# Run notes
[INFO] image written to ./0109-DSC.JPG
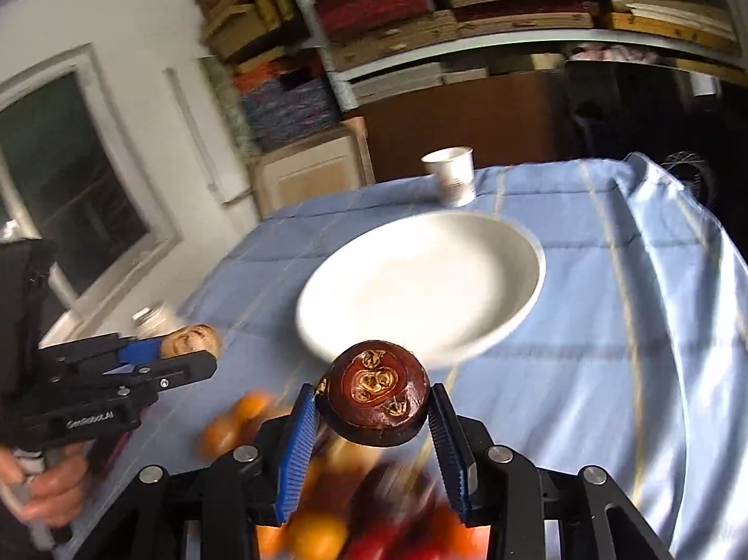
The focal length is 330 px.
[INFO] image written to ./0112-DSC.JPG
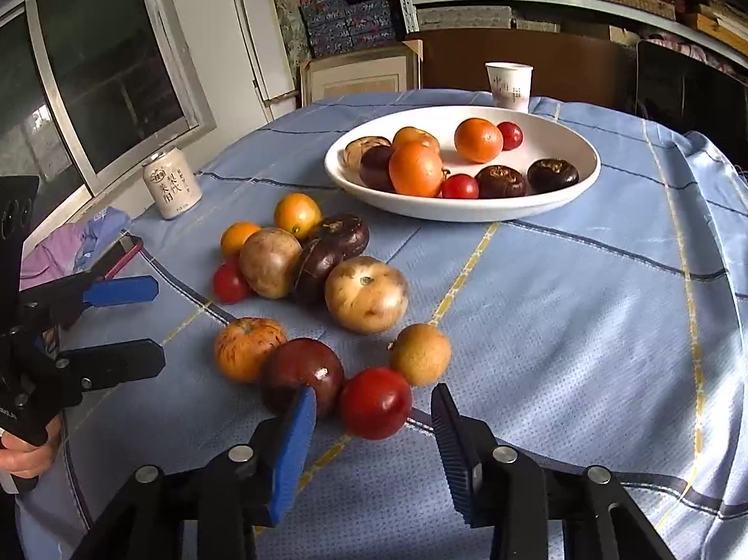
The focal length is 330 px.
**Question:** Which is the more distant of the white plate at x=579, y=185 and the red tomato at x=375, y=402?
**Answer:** the white plate

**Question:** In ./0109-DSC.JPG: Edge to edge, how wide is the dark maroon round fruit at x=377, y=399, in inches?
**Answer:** approx. 1.6 in

